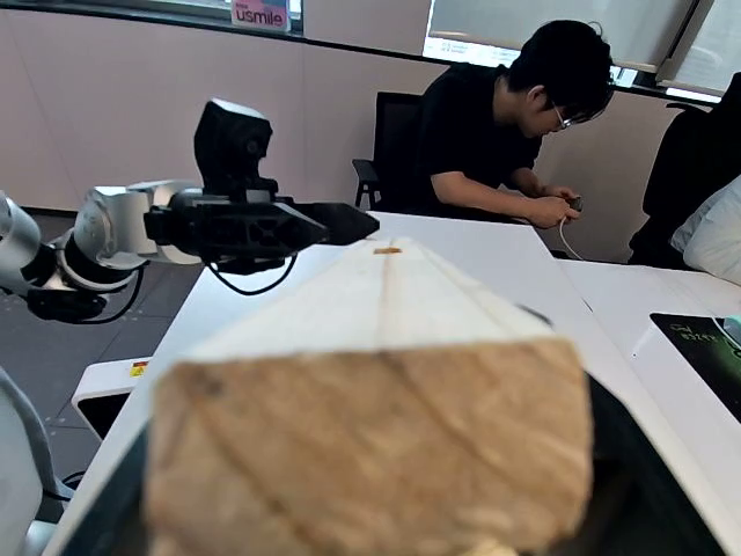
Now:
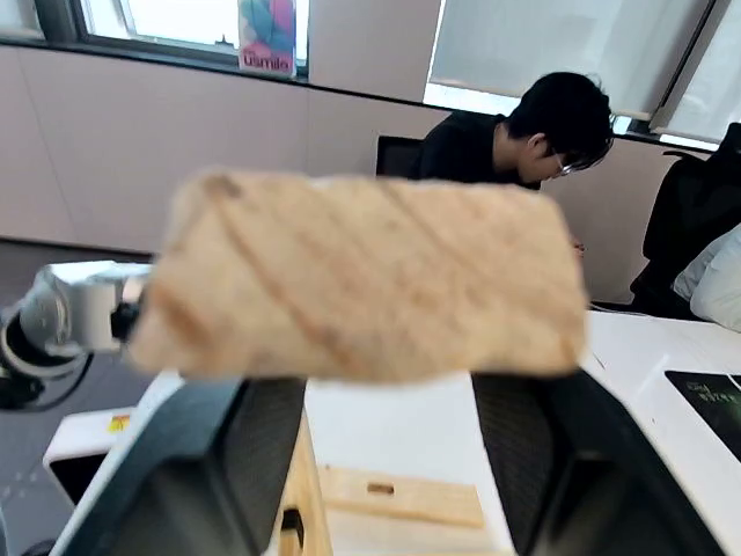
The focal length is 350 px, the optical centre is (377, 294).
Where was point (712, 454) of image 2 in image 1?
[689, 385]
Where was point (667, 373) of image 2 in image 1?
[652, 316]
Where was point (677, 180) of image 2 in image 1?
[677, 132]
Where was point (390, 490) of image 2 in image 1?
hidden
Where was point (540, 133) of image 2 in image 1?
[539, 85]
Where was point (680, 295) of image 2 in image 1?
[676, 249]
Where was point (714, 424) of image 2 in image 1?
[694, 360]
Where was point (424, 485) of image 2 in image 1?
hidden
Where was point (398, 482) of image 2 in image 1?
hidden
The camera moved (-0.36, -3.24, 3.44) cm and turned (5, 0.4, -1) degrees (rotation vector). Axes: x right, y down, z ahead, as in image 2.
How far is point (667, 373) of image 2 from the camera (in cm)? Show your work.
Match in image 1: (652, 316)
Lens distortion: small
Without the rotation = (652, 316) rotated by (-5, -0.4, 1) degrees = (650, 352)
Parallax in y = 352 - 373 = -21 px
Pixels from centre = 352 - 294 = 58 px
Depth = (focal length * move down - pixels from centre * move ahead) / parallax = (350 * (-3.24) - 58 * 3.44) / (-21) = (-1134 - 199.52) / (-21) = -1333.52 / (-21) = 63.5 cm
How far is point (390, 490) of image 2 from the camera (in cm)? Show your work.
Match in image 1: hidden, so can't triangulate
Depth: about 37.3 cm
